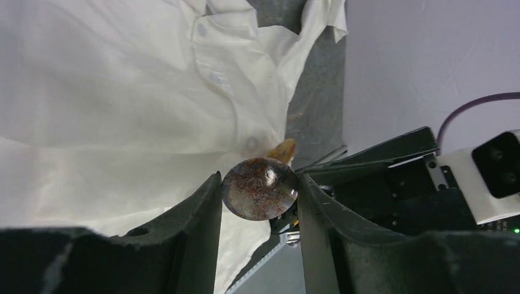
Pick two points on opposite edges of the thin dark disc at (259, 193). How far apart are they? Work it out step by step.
Real size ≈ 3.6 cm
Edge pixels: (259, 157), (259, 220)
Apparent size = 220 - 157 = 63 px
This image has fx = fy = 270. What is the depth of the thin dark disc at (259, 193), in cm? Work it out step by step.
Distance from the camera = focal length · real size / apparent size = 270 · 3.6 / 63 = 15.4 cm
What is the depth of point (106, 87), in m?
0.134
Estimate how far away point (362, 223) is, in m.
0.082
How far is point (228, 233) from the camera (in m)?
0.367
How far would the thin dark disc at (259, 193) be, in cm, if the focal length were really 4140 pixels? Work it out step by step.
Distance from the camera = focal length · real size / apparent size = 4140 · 3.6 / 63 = 236.6 cm
